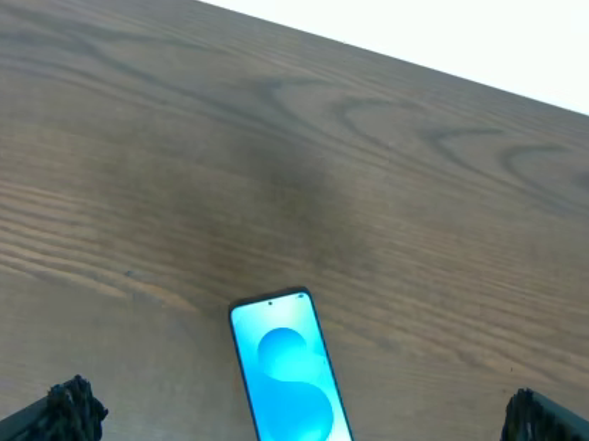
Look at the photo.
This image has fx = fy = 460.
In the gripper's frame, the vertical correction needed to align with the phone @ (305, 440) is 22 centimetres down.
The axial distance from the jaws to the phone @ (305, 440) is 20 centimetres.
